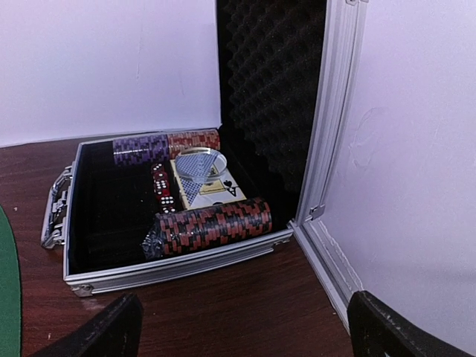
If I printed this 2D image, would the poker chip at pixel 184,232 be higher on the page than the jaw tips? Yes.
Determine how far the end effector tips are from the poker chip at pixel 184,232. Approximately 4.6 in.
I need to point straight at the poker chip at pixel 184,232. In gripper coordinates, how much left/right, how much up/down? Left by 1.9 in, down by 1.4 in.
